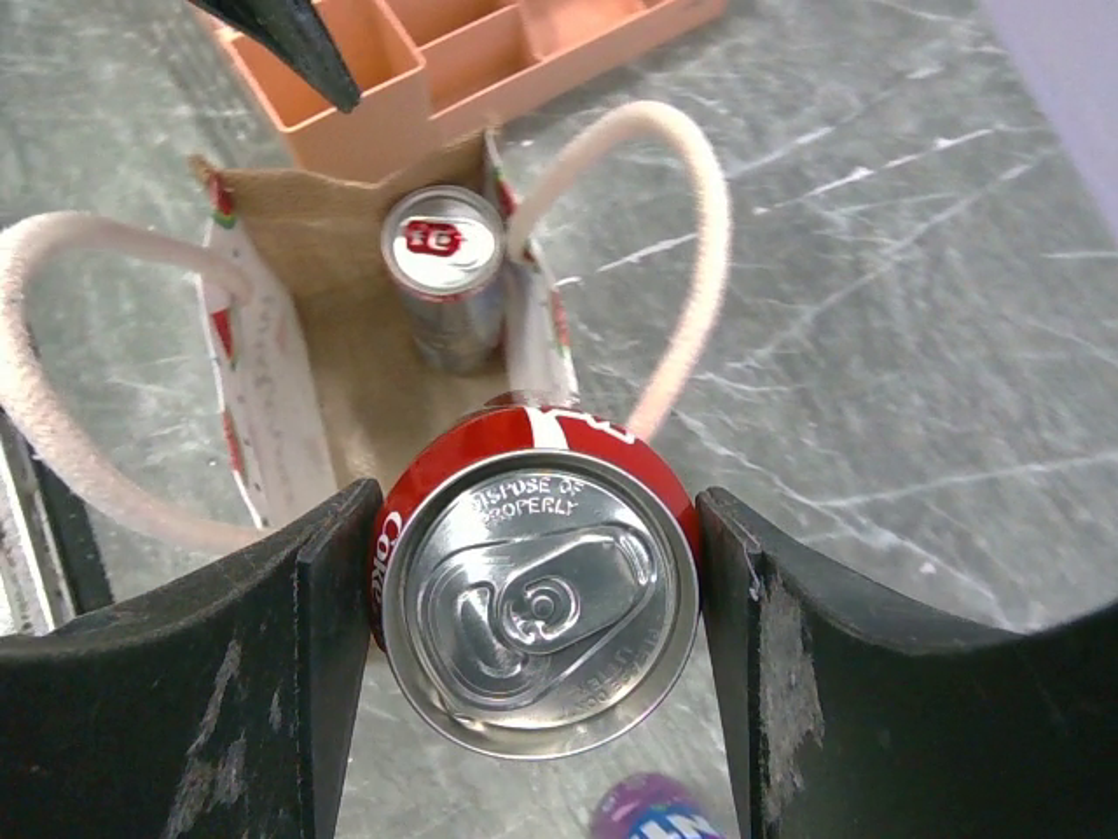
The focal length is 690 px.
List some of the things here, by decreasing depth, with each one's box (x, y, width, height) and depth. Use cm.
- orange plastic organizer: [210, 0, 518, 182]; 42.1 cm
- paper gift bag: [0, 103, 730, 449]; 41.0 cm
- silver soda can: [381, 185, 124, 189]; 29.6 cm
- silver soda can: [370, 400, 330, 359]; 11.4 cm

